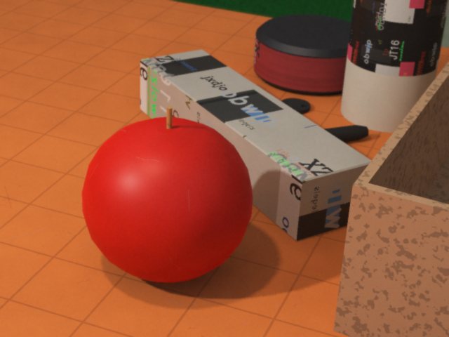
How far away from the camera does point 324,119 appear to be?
59.2 cm

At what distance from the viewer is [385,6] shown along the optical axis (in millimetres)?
542

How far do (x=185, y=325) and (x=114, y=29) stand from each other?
39.4 cm

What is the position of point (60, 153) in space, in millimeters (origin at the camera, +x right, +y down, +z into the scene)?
(-99, -9, 531)

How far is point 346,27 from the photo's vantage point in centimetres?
65.3

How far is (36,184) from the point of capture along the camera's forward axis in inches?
19.51

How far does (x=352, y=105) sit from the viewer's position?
0.584 metres

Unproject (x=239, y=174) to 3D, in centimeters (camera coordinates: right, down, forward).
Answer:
(0.7, 0.3, 39.8)

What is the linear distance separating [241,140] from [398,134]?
0.107 meters

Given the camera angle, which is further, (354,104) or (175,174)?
(354,104)

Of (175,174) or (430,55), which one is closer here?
(175,174)

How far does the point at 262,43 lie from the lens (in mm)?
629

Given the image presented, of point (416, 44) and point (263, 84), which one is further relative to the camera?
point (263, 84)

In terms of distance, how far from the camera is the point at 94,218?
39.2 centimetres

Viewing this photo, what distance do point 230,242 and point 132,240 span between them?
0.149 ft

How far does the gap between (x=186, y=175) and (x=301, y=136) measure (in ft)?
0.396

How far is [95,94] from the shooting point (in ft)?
2.003
